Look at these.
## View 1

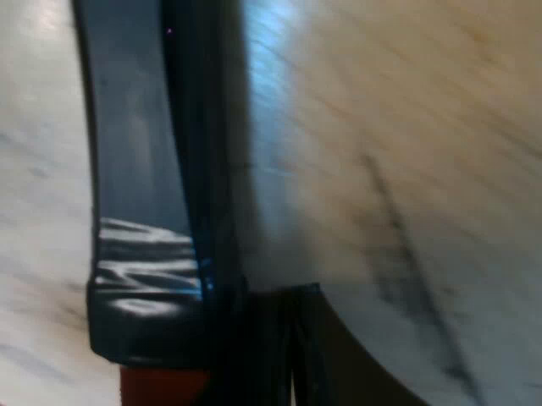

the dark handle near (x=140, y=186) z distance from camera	8.3 cm.
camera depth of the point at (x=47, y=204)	11.5 cm.
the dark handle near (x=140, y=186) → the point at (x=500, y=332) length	8.1 cm.
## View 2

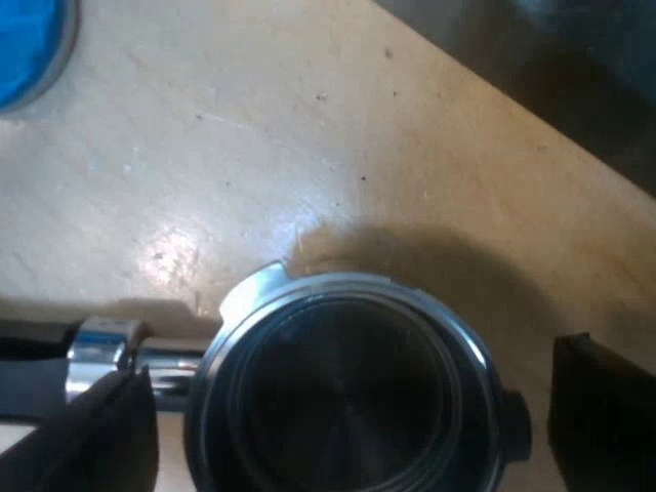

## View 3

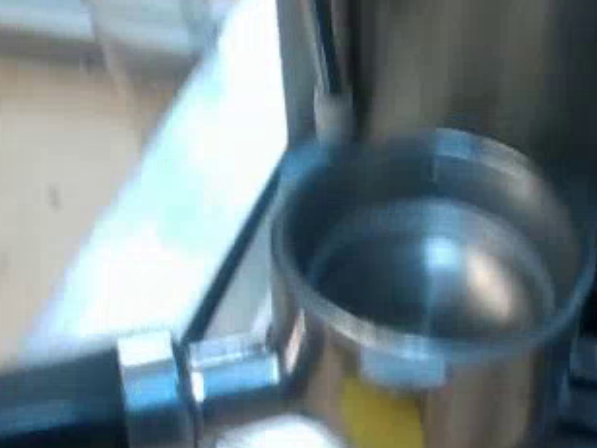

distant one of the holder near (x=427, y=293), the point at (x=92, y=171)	The point at (x=92, y=171).
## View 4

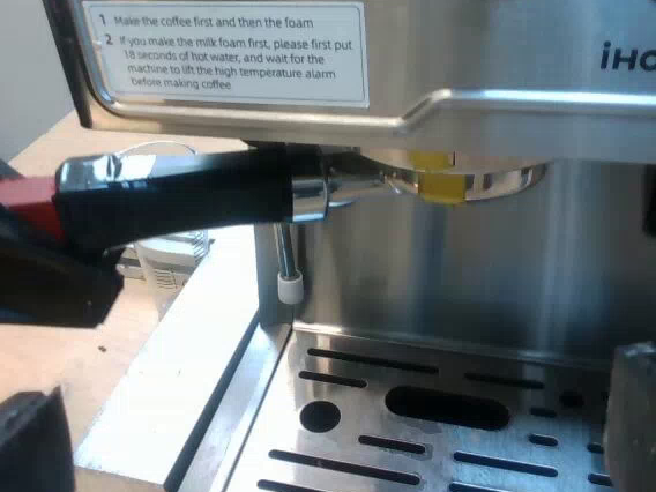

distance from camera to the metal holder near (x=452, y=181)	21.8 cm.
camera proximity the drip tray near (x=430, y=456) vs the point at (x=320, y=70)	The point at (x=320, y=70).
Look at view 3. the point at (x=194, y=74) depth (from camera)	45.8 cm.
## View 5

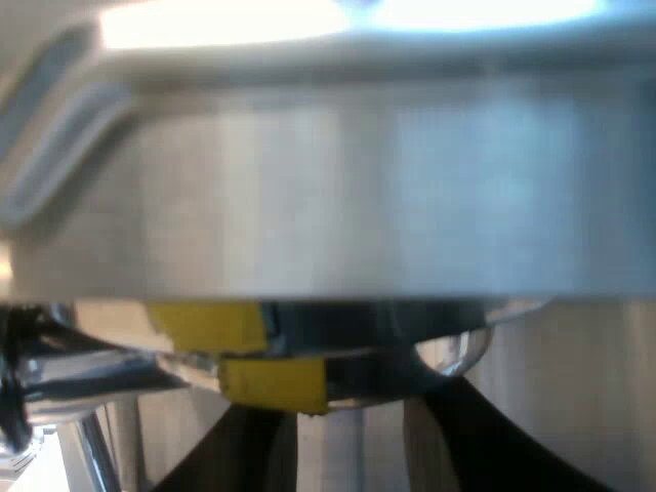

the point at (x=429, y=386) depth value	9.0 cm.
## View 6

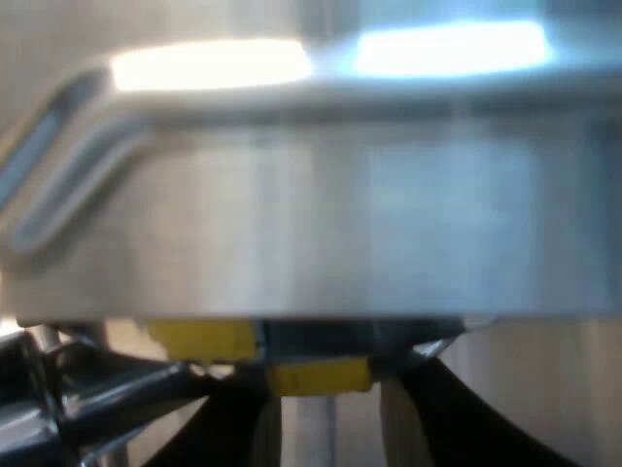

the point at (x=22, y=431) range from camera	18.1 cm.
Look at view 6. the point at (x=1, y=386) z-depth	17.8 cm.
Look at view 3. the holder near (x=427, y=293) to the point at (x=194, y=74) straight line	22.2 cm.
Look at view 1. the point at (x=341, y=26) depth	9.3 cm.
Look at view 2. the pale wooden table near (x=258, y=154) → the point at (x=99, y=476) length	8.3 cm.
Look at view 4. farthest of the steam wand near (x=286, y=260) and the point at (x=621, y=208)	The steam wand near (x=286, y=260).
